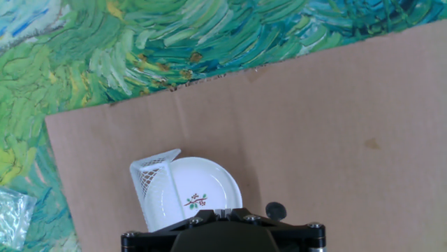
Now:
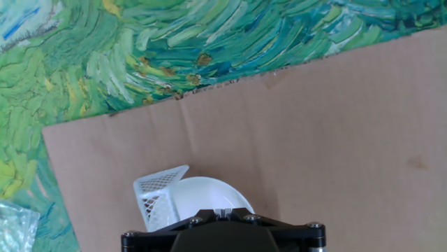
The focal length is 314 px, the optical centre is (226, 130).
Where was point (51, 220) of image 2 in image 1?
[47, 204]
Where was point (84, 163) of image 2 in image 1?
[84, 149]
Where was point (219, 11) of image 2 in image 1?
[209, 17]
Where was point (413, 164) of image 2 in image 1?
[369, 145]
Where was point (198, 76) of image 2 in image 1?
[190, 72]
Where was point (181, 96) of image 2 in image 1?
[175, 89]
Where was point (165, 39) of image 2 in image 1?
[162, 39]
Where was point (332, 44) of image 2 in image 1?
[303, 47]
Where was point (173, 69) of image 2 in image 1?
[168, 65]
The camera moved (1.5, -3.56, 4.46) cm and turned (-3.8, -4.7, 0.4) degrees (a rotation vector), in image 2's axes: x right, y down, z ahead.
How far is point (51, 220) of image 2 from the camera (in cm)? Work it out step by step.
Same point in image 1: (47, 204)
Lens distortion: small
Without the rotation = (47, 204) rotated by (3.8, 4.7, -0.4) degrees = (82, 181)
Parallax in y = 181 - 220 = -39 px
Pixels from centre = 181 - 130 = 51 px
Depth = (focal length * move down - pixels from centre * move ahead) / parallax = (314 * (-3.56) - 51 * 4.46) / (-39) = (-1117.84 - 227.46) / (-39) = -1345.3 / (-39) = 34.5 cm
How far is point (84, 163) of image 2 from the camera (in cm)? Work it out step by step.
Same point in image 1: (84, 149)
Lens distortion: small
Without the rotation = (84, 149) rotated by (3.8, 4.7, -0.4) degrees = (114, 129)
Parallax in y = 129 - 163 = -34 px
Pixels from centre = 129 - 130 = -1 px
Depth = (focal length * move down - pixels from centre * move ahead) / parallax = (314 * (-3.56) - (-1) * 4.46) / (-34) = (-1117.84 - (-4.46)) / (-34) = -1113.38 / (-34) = 32.7 cm
